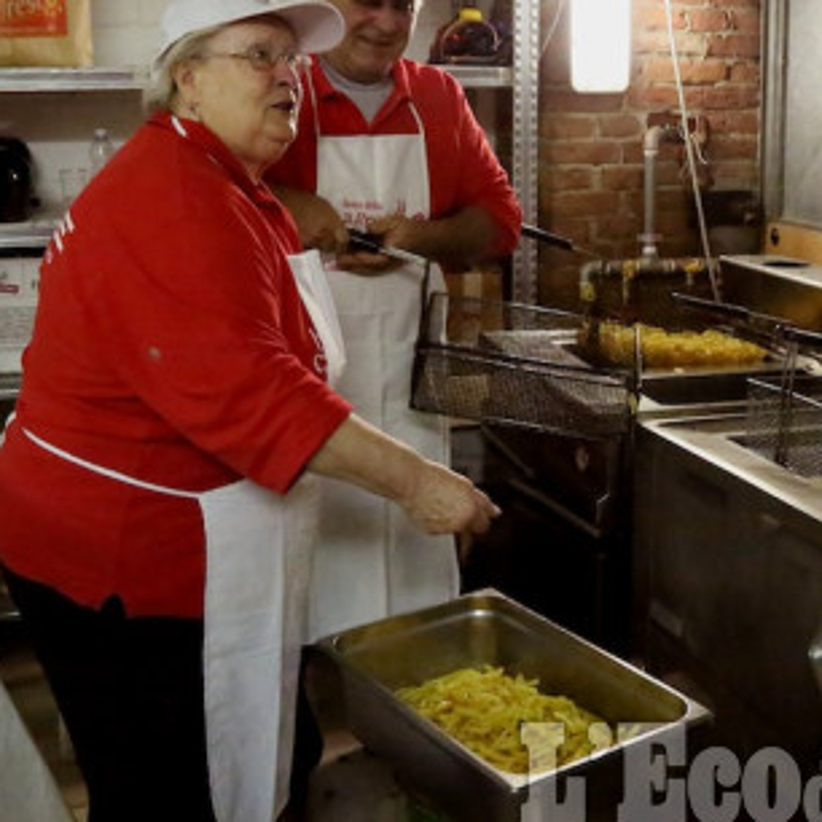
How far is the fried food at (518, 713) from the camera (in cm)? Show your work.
Edges: (399, 691), (613, 744)
True size ≈ 37.2 cm
Apparent size = sqrt((613 - 399)^2 + (744 - 691)^2) = 220 px
Focal length ≈ 1320 px
Depth = focal length * true size / apparent size = 1320 * 37.2 / 220 = 223.2 cm
